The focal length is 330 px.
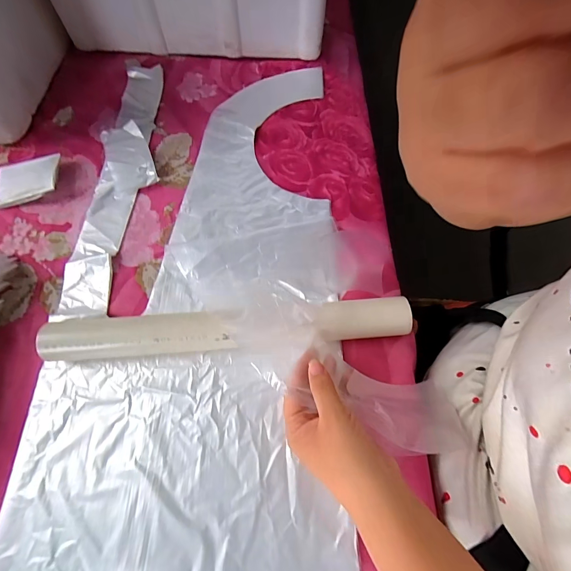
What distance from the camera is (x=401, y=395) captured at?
0.305 meters

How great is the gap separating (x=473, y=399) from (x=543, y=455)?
0.120 metres

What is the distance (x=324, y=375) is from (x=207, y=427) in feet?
0.430

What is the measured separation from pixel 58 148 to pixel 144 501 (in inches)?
17.53

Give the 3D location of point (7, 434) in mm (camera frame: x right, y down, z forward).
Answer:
(-263, 141, 312)

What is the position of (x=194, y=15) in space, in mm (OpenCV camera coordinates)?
(-130, -384, 471)

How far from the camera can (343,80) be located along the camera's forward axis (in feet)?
1.725

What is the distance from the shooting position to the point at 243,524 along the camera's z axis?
28.7 centimetres

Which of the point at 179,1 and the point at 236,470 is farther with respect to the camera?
the point at 179,1

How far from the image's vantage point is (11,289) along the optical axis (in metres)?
0.368

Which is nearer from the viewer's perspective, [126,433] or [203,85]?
[126,433]

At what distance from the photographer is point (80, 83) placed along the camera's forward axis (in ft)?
1.635

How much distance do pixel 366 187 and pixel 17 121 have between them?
0.468 metres

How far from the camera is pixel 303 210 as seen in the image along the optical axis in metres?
0.414

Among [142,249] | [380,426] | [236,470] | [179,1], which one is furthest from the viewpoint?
[179,1]

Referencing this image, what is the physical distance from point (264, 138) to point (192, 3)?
0.684ft

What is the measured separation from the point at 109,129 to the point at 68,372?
0.322 m

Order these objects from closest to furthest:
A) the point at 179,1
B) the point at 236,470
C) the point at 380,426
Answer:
the point at 380,426 → the point at 236,470 → the point at 179,1

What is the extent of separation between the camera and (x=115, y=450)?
30.9cm

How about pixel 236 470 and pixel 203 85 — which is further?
pixel 203 85

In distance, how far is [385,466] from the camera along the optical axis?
0.236 meters

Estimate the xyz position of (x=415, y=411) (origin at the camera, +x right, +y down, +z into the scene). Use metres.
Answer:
(0.116, 0.113, 0.296)

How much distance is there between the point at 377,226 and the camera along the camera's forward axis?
414mm
